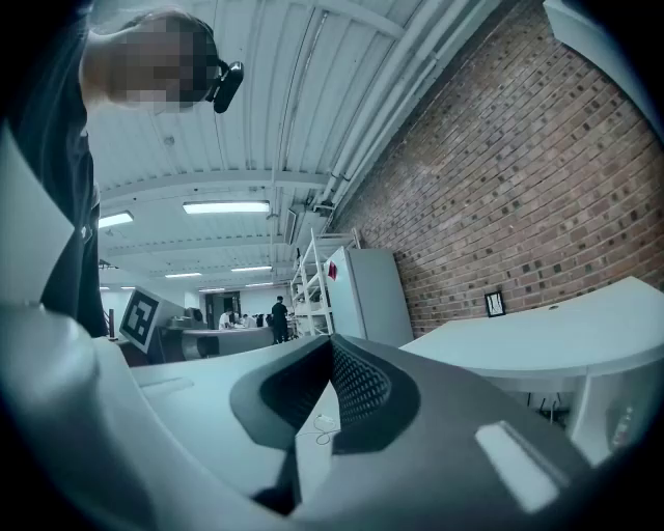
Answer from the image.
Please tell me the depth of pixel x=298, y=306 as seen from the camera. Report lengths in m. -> about 3.37 metres
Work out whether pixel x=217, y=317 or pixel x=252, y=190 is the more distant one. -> pixel x=217, y=317
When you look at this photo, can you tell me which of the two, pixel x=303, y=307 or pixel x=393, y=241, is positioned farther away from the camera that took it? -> pixel x=303, y=307
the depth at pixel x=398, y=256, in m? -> about 1.51 metres
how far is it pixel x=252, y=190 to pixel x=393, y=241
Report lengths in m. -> about 2.19 metres
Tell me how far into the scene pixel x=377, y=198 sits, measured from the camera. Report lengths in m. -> about 1.73 metres
